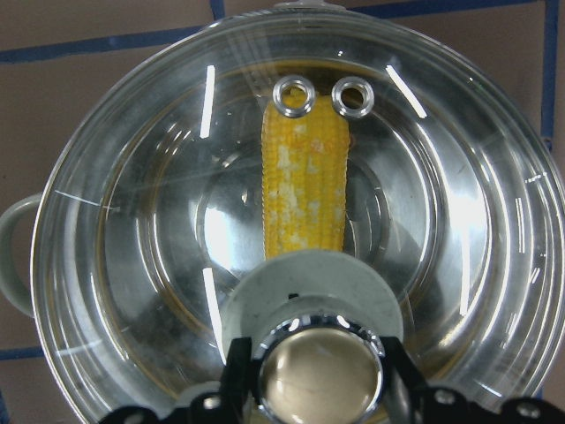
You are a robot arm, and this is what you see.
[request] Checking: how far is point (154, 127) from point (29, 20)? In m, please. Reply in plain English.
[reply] From point (154, 127) to point (29, 20) it is 0.172 m.
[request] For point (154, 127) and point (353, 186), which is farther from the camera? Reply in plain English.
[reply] Of point (154, 127) and point (353, 186), the more distant from the viewpoint is point (353, 186).
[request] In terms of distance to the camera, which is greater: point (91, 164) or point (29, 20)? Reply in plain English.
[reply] In terms of distance to the camera, between point (91, 164) and point (29, 20) the larger belongs to point (29, 20).
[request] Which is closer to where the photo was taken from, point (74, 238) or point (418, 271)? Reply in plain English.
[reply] Looking at point (74, 238) and point (418, 271), the camera sits closer to point (74, 238).
